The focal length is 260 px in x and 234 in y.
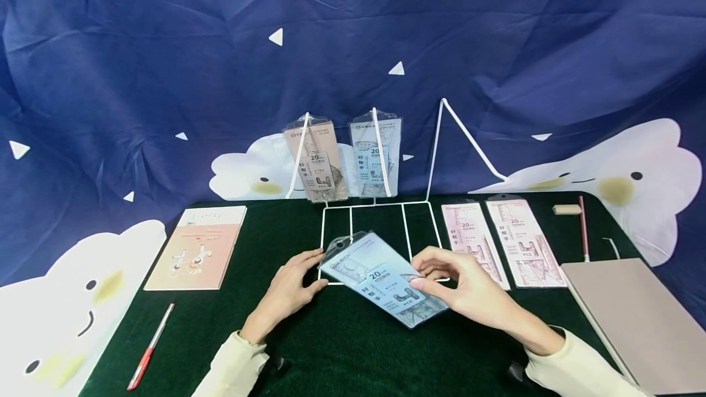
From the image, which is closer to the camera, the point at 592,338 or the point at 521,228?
the point at 592,338

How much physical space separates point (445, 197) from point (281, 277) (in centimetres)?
42.1

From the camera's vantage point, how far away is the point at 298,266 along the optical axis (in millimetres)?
496

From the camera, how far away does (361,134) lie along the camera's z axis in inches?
18.18

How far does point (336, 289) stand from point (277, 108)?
1.277ft

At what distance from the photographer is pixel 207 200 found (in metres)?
0.77

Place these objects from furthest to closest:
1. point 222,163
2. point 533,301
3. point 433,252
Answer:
point 222,163 → point 533,301 → point 433,252

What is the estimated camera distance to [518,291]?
1.576 ft

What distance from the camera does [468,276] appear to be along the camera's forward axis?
0.33m

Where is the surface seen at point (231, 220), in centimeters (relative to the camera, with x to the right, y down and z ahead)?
(-29.4, 6.3, 67.5)

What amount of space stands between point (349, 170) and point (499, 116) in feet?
1.00

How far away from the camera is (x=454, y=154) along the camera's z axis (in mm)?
506

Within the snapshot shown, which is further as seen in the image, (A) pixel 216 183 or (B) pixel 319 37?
(A) pixel 216 183

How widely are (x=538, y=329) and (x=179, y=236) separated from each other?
741mm

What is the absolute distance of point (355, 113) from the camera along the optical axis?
466 millimetres

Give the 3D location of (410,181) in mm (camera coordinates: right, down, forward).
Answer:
(148, -44, 610)

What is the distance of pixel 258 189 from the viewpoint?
2.155ft

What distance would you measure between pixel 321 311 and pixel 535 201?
542 mm

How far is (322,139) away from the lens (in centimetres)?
46.7

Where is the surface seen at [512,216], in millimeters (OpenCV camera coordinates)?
(367, 45, 583)

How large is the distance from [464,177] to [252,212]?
1.715 feet

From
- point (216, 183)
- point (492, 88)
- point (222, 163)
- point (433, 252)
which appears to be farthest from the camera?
point (216, 183)

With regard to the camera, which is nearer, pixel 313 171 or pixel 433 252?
pixel 433 252
